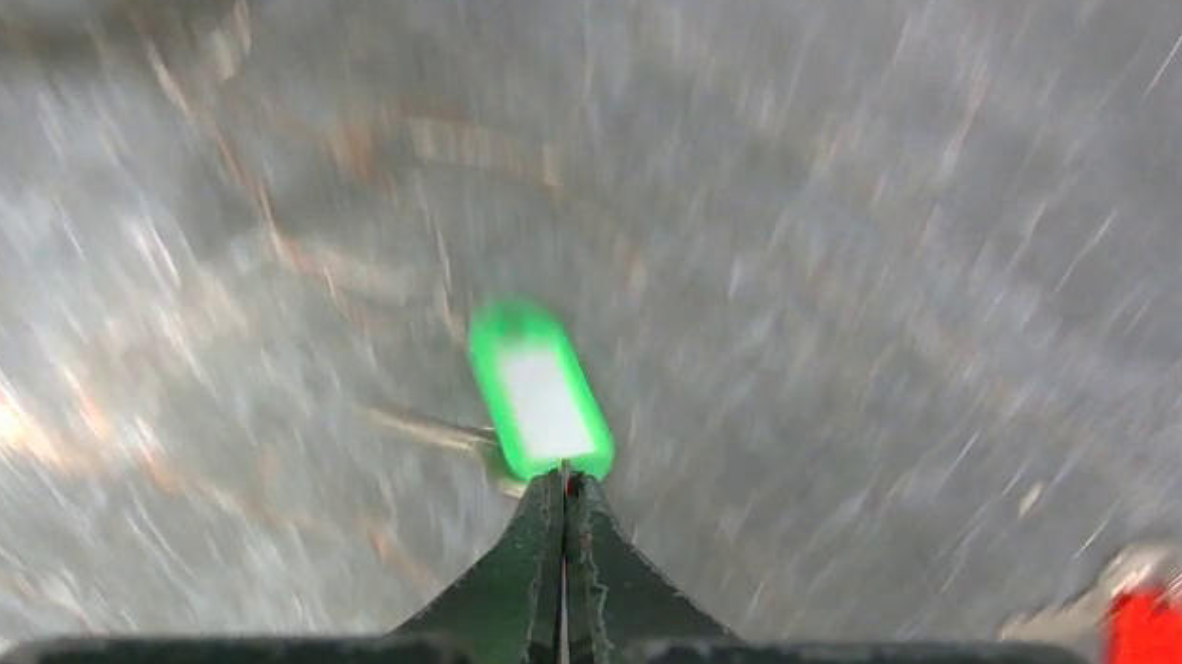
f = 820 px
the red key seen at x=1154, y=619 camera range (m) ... 0.20
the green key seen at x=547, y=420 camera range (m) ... 0.17
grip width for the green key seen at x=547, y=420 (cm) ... 2
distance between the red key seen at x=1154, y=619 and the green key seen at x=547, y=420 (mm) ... 162
